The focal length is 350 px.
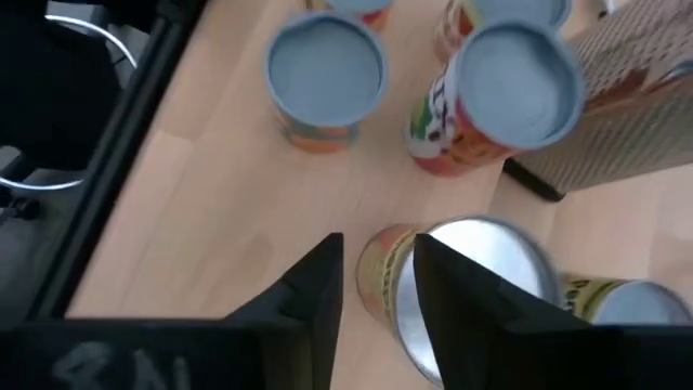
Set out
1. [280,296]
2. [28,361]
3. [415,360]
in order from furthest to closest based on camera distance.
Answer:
[415,360] → [280,296] → [28,361]

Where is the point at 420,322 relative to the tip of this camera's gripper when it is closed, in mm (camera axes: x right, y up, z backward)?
(18, -30, -23)

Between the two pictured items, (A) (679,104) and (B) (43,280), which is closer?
(A) (679,104)

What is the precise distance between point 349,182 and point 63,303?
22.0 centimetres

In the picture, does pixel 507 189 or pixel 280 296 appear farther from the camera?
pixel 507 189

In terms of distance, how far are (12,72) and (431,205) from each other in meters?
0.50

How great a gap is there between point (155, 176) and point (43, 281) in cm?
10.2

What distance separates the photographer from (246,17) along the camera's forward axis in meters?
0.29

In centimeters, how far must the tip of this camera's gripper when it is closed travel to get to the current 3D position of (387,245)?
6.5

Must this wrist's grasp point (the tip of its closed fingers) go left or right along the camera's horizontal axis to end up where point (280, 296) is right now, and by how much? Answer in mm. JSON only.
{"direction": "left", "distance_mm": 23}

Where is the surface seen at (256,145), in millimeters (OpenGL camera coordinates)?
(-58, 31, -226)

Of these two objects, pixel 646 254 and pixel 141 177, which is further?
pixel 646 254

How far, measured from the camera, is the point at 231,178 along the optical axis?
0.726ft

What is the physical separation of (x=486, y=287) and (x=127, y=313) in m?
0.21

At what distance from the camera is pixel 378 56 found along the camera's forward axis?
0.604 feet

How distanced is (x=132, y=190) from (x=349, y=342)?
0.19 meters

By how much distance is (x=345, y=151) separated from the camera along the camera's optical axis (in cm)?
23.3

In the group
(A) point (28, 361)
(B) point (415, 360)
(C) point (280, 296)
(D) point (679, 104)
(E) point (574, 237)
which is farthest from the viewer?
(E) point (574, 237)

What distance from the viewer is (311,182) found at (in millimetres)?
228

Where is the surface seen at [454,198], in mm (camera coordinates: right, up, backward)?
(74, -3, -239)

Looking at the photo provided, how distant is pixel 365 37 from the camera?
18.6 cm

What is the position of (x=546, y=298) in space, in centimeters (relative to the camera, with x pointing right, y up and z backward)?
(8.0, -4.2, -13.9)

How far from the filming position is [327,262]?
8.2 cm

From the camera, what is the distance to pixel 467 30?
0.21 m

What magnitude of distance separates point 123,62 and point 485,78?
1.06m

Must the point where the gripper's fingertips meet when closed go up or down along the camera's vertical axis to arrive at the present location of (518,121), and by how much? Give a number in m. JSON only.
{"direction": "up", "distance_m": 0.053}

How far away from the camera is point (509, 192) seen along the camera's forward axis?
0.960 ft
